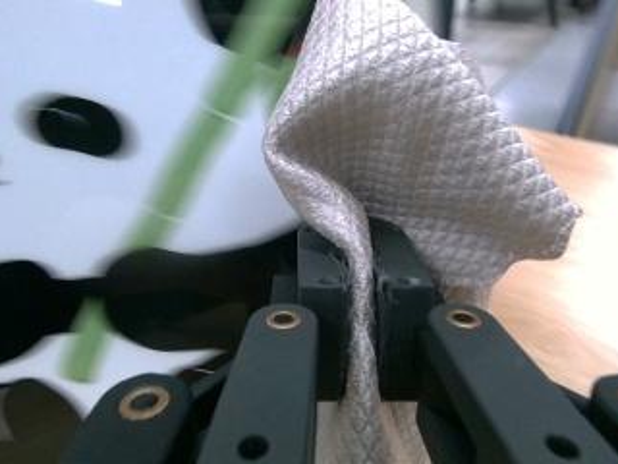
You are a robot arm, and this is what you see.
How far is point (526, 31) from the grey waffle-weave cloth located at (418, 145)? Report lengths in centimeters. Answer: 283.9 cm
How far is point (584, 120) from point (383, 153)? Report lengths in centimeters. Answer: 149.1 cm
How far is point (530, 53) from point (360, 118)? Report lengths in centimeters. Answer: 251.6 cm
